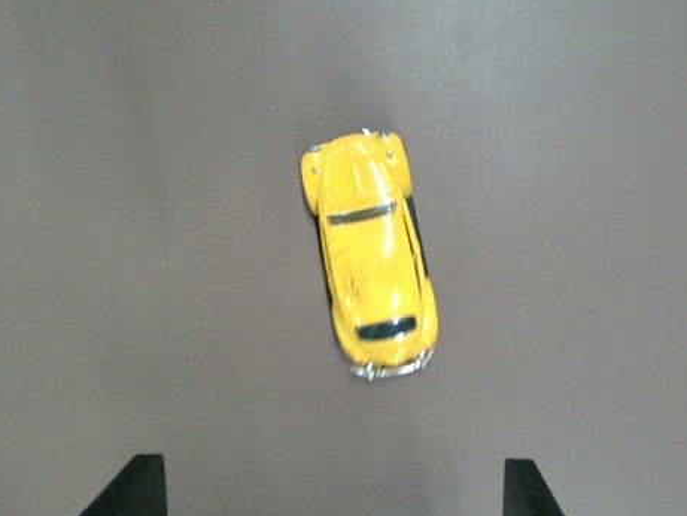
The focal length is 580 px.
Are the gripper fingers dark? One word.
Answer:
Yes
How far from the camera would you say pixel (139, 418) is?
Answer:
282 millimeters
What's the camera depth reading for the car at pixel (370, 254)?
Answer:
236 millimeters
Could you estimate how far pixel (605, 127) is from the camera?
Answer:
258 millimeters
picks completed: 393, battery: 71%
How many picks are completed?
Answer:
393 picks have been completed.
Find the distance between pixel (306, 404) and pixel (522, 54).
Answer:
192 millimeters
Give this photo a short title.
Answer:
Toy on a plain surface
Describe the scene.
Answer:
A small yellow toy car with dark windows and silver bumpers sits on a plain grey-brown surface. The tips of two dark gripper fingers show at the bottom edge of the view.
